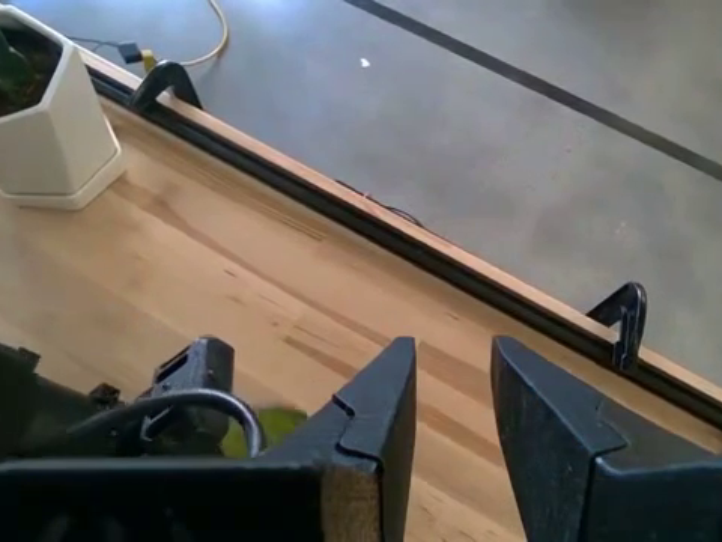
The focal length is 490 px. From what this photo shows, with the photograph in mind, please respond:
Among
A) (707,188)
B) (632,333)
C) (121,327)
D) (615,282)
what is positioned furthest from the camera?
(707,188)

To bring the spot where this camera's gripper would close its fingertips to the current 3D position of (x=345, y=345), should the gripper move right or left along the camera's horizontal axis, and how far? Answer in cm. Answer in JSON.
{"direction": "left", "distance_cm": 3.6}

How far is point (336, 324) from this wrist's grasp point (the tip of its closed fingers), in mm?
396

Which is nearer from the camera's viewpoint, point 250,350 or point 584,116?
point 250,350

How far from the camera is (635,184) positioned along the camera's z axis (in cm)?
162.9

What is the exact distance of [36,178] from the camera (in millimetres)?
504

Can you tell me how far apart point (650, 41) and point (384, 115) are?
124.1cm

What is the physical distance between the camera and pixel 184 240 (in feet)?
1.766

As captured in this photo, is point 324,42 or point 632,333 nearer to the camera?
point 632,333

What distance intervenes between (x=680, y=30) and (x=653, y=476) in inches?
102.61

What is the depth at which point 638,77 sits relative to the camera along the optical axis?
1.860m

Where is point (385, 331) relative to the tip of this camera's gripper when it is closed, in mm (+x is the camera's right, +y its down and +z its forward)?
(4, 43, 388)

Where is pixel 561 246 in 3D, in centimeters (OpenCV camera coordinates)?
(64.7, -8.0, 151.5)

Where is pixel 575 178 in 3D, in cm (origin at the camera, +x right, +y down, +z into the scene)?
(74.7, -32.3, 163.4)

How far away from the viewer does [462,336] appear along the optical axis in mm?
493

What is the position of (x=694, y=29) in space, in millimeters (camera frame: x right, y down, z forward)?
(1465, -1067, 1997)

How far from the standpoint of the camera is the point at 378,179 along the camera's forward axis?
5.308 ft

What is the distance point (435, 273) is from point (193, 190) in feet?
0.934

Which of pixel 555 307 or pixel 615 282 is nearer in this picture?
pixel 555 307

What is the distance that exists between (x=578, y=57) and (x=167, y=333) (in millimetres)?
1992

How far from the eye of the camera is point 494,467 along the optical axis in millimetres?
440

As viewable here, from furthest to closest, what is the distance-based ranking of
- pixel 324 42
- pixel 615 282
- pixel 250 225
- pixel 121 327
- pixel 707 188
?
pixel 324 42 > pixel 707 188 > pixel 615 282 > pixel 250 225 > pixel 121 327

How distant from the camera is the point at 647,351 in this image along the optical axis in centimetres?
46.9

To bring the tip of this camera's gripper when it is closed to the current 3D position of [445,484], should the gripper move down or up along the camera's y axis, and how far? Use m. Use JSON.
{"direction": "down", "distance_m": 0.174}

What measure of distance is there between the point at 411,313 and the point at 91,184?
363mm

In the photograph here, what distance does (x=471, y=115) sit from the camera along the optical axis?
175.2 centimetres

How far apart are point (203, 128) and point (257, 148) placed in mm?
68
